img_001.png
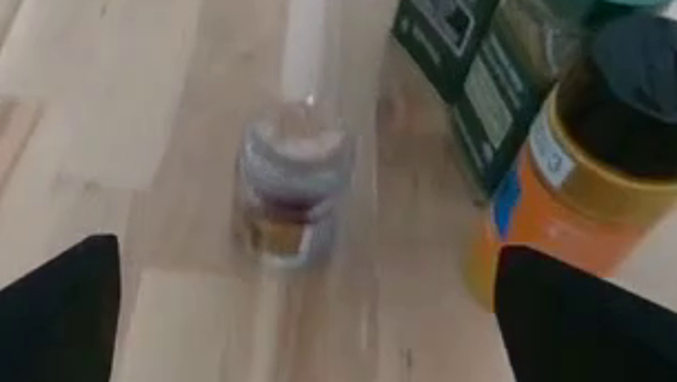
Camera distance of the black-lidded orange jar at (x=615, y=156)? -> About 8.1 in
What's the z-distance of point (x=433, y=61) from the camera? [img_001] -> About 13.3 in
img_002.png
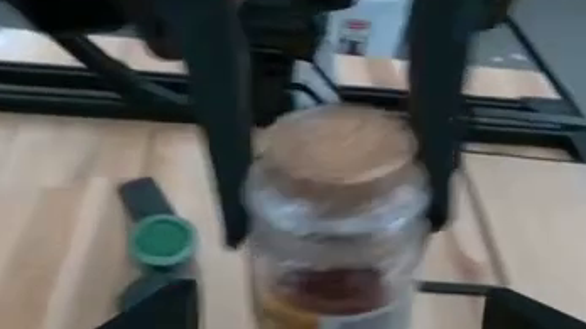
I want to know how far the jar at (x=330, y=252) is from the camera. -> About 4.2 in
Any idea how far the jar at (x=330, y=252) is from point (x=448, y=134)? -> About 1.5 in
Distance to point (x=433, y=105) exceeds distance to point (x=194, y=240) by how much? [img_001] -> About 2.5 in
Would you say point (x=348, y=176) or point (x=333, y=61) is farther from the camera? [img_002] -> Point (x=333, y=61)
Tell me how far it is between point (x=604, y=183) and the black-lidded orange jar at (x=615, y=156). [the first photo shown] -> About 0.4 in
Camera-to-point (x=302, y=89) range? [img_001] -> About 13.1 in
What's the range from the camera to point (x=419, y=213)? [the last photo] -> About 4.4 in
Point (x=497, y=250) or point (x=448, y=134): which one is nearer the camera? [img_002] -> Point (x=448, y=134)
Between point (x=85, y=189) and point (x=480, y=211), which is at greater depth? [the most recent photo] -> Point (x=85, y=189)
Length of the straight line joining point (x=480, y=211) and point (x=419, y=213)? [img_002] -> About 10.1 in
